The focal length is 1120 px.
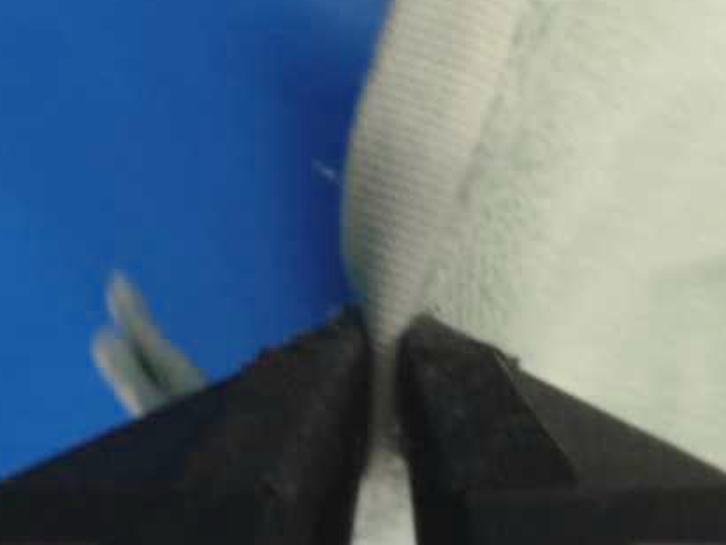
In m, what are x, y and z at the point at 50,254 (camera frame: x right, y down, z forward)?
(-0.082, -0.005, 0.294)

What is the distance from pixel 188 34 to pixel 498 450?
0.198 meters

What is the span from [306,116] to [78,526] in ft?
0.657

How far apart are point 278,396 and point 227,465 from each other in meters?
0.020

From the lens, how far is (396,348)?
0.489 feet

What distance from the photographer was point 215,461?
100mm

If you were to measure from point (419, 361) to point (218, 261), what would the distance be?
164mm

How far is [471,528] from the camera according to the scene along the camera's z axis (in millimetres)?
89

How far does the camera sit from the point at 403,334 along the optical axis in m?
0.145

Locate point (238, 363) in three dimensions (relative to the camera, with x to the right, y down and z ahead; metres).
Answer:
(-0.033, 0.024, 0.295)

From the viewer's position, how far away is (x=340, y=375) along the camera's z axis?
0.423 feet

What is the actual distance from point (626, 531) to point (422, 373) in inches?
1.78

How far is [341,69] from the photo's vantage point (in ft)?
0.901

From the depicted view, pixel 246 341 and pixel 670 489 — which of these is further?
pixel 246 341

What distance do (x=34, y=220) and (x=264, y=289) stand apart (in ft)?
0.207

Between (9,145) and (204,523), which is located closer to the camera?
(204,523)

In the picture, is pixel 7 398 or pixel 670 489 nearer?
pixel 670 489

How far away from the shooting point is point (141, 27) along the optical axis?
27.9 centimetres

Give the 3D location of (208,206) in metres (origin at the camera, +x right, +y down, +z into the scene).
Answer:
(-0.039, -0.017, 0.286)

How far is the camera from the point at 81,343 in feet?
0.981

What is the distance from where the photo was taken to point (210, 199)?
28.6 cm
